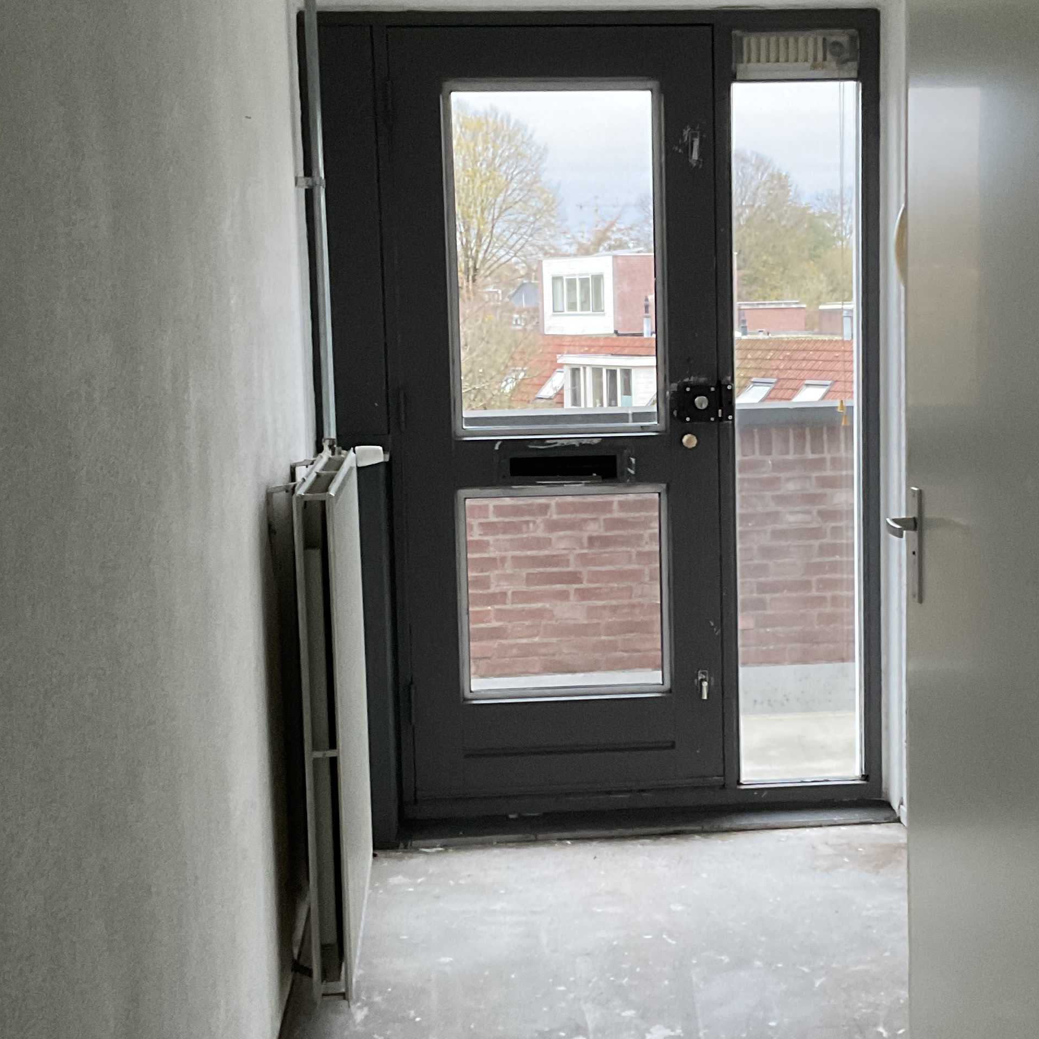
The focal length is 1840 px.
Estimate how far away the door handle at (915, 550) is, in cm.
280.7
